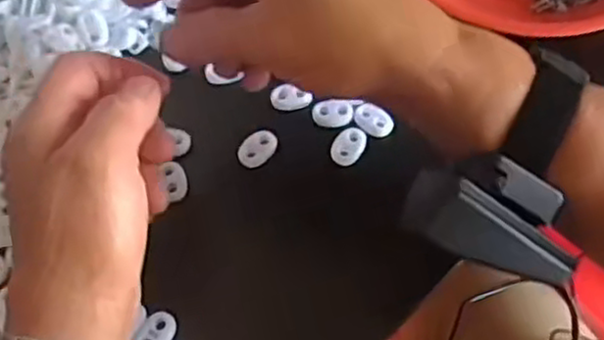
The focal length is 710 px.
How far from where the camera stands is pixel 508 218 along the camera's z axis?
270mm

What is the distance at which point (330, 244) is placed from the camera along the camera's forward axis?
1.396 feet

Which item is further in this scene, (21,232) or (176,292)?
(176,292)

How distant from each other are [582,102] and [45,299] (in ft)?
0.71

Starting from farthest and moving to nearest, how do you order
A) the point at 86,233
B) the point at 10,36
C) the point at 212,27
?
the point at 10,36, the point at 212,27, the point at 86,233

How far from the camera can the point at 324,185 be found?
42.4 centimetres

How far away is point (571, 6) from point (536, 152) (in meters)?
0.18

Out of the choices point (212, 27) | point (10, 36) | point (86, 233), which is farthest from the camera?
point (10, 36)

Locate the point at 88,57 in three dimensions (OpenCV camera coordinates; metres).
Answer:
(-0.091, -0.048, 0.309)

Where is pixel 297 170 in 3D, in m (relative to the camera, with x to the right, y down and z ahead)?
(-0.002, 0.000, 0.423)

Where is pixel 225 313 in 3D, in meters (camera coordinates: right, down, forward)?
(-0.044, 0.082, 0.414)

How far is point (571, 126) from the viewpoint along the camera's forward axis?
0.27 metres

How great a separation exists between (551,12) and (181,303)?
0.902 ft

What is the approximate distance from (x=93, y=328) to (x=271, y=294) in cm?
16.8

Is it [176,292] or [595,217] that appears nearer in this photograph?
[595,217]

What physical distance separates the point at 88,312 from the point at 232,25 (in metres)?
0.12

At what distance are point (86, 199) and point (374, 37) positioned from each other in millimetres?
122

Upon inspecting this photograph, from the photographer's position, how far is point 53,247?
0.26 metres

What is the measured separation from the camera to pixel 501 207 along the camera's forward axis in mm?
269

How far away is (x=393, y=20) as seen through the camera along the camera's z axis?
0.897 feet

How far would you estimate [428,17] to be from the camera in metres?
0.28

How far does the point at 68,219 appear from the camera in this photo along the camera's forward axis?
25.9cm
